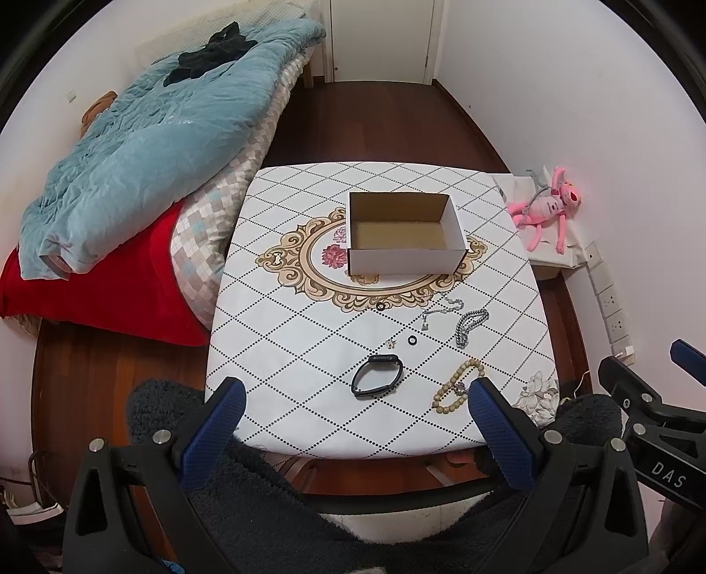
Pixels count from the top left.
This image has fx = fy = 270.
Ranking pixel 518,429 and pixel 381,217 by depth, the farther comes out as pixel 381,217.
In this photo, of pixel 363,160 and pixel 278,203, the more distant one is pixel 363,160.
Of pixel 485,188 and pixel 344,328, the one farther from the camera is pixel 485,188.
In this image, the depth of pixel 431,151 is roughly 50.2 inches.
